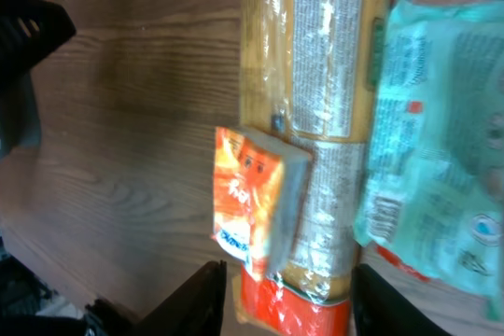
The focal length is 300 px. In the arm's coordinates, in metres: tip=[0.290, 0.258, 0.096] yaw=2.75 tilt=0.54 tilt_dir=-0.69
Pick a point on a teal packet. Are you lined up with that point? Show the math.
Teal packet: at (481, 57)
Where the gripper would land: (364, 199)
Gap right in the image: about 0.042 m
Gap up in the image: about 0.068 m
Image right, in the arm's axes = (cos(yaw), sin(yaw)) = (cos(2.75), sin(2.75)) = (-0.924, 0.382)
Image up, in the arm's axes = (-sin(yaw), cos(yaw)) = (-0.382, -0.924)
Move = gap right * image right + gap up * image up = 0.042 * (-0.924, 0.382) + 0.068 * (-0.382, -0.924) = (-0.065, -0.047) m
Target = tip + move = (0.290, 0.258) + (-0.065, -0.047) = (0.225, 0.211) m
Length of the move = sqrt((-0.065)^2 + (-0.047)^2) = 0.080 m
Lined up (within 0.02 m)? 0.080 >= 0.02, so no
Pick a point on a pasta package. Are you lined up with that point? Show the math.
Pasta package: at (260, 166)
Where the gripper would land: (364, 199)
Gap right in the image: about -0.044 m
Gap up in the image: about 0.018 m
Image right, in the arm's axes = (cos(yaw), sin(yaw)) = (cos(2.75), sin(2.75)) = (-0.924, 0.382)
Image up, in the arm's axes = (-sin(yaw), cos(yaw)) = (-0.382, -0.924)
Move = gap right * image right + gap up * image up = -0.044 * (-0.924, 0.382) + 0.018 * (-0.382, -0.924) = (0.034, -0.033) m
Target = tip + move = (0.290, 0.258) + (0.034, -0.033) = (0.324, 0.225) m
Length of the move = sqrt(0.034^2 + (-0.033)^2) = 0.047 m
Lined up (within 0.02 m)? 0.047 >= 0.02, so no
